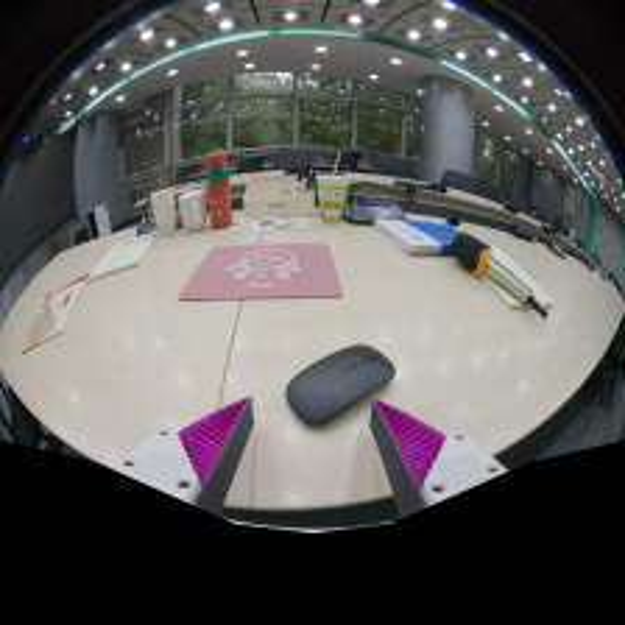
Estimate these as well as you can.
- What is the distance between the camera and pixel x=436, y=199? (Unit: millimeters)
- 1690 mm.
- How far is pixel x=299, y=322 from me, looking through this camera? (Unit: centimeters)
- 31 cm.
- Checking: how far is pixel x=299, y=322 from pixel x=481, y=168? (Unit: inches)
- 244 in.
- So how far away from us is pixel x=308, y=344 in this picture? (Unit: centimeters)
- 28 cm.
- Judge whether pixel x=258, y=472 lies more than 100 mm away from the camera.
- Yes.
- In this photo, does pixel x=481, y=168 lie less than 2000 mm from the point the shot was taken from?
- No.
